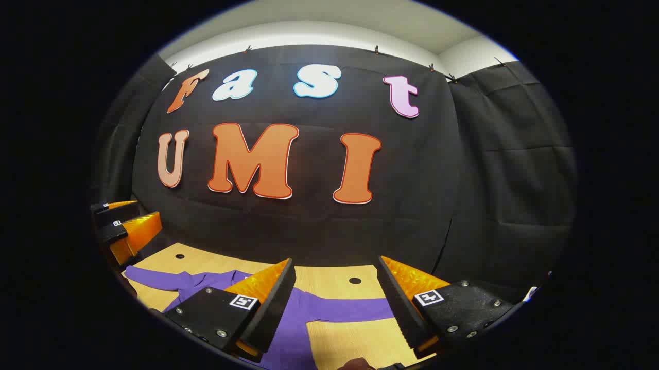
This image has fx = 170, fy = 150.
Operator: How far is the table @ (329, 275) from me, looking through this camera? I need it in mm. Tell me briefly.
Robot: The table @ (329, 275) is at a depth of 623mm.
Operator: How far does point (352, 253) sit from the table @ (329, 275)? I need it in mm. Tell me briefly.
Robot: As the crow flies, the table @ (329, 275) to point (352, 253) is 156mm.
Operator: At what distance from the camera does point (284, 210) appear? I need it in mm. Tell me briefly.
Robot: From the lens, point (284, 210) is about 600mm away.
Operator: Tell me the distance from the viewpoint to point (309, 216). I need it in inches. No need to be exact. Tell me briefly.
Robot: In this image, the depth of point (309, 216) is roughly 24in.
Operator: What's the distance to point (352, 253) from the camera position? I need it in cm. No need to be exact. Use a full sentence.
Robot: Relative to the camera, point (352, 253) sits at a depth of 70cm.
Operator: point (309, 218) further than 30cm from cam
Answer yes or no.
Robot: Yes.
